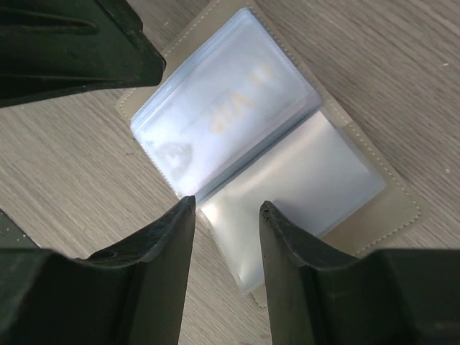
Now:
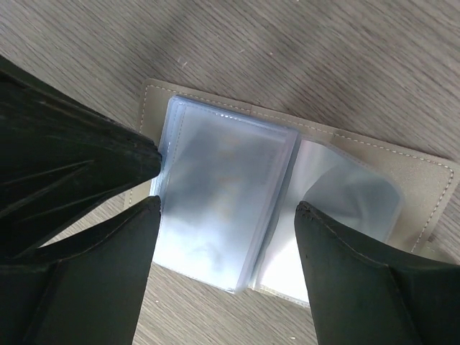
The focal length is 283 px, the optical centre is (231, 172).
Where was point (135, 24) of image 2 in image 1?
out of view
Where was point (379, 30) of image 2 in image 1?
out of view
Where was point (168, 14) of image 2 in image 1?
out of view
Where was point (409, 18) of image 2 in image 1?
out of view
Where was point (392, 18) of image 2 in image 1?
out of view
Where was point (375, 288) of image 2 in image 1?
on the gripper
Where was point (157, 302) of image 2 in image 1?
hidden
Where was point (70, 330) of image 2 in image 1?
on the gripper
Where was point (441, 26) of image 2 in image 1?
out of view
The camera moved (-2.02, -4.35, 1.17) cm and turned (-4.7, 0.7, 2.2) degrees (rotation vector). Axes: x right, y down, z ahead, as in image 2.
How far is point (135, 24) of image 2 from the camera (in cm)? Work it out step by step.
Same point in image 1: out of view, so can't triangulate
Depth ≈ 14.7 cm
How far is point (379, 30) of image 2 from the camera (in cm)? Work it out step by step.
Same point in image 1: out of view, so can't triangulate
Depth ≈ 12.3 cm
